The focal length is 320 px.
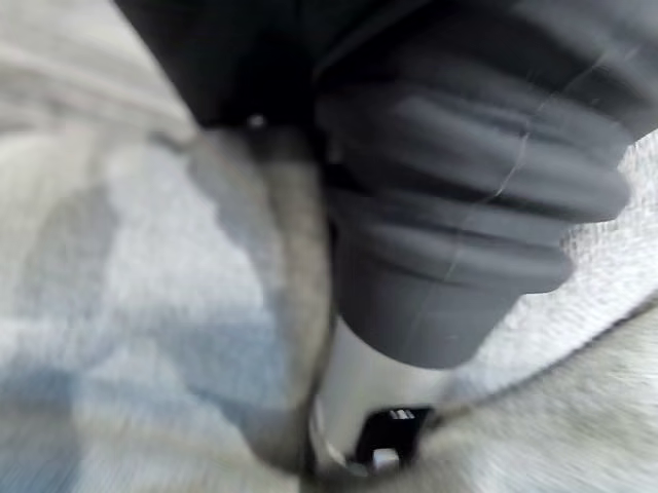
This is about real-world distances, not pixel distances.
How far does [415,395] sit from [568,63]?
92mm

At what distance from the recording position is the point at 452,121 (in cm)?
6.6

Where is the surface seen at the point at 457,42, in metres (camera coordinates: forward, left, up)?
(0.061, -0.023, 0.042)

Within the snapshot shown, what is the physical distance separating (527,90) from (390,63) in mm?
28

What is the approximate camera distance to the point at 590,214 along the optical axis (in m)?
0.075

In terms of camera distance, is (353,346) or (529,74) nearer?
(529,74)

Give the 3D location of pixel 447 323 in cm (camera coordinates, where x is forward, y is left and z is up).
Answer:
(9.0, -3.1, -1.6)

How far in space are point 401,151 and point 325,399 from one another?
0.273 ft

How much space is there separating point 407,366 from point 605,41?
3.59 inches

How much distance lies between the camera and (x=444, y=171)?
0.224 ft

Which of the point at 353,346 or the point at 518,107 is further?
the point at 353,346

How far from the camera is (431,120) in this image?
66 millimetres

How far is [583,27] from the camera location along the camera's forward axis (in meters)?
0.069

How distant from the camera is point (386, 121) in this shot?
0.071 m

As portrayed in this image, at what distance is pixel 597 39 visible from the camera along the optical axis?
71mm

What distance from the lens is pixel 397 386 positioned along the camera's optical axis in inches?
3.81

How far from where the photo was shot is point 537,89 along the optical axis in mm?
62

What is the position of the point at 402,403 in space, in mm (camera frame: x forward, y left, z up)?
(99, -20, -43)

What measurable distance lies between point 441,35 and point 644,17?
50 mm
